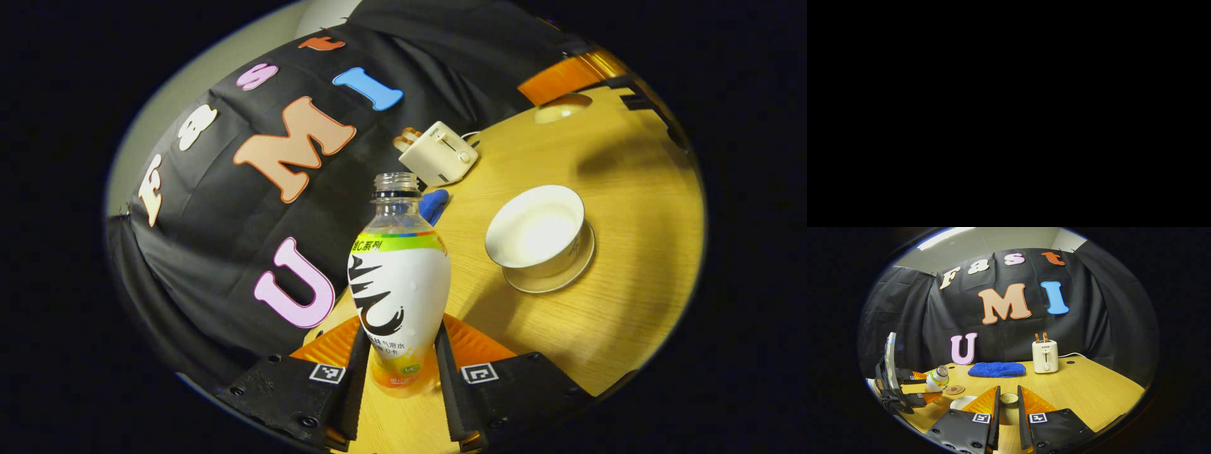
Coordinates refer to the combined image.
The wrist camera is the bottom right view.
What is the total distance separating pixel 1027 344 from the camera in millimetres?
760

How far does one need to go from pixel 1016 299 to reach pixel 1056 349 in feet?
1.711

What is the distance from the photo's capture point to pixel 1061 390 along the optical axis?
28.4 cm

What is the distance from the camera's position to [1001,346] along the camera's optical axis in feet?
2.668

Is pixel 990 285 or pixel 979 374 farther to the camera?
pixel 990 285

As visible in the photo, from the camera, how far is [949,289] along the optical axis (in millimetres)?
849

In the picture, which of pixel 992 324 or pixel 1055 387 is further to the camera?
pixel 992 324

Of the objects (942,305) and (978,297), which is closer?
(978,297)

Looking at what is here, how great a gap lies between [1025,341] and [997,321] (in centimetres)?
28.6

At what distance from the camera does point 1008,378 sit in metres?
0.480

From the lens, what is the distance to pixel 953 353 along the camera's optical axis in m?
0.871

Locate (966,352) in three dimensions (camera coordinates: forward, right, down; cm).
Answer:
(87.5, -40.9, 9.8)

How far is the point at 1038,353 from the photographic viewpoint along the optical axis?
0.470m

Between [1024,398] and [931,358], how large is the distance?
123.0 centimetres

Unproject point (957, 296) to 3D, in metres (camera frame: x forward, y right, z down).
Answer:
(0.825, -0.542, -0.553)

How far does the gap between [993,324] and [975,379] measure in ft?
1.606

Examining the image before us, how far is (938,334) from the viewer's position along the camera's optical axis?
2.896 feet

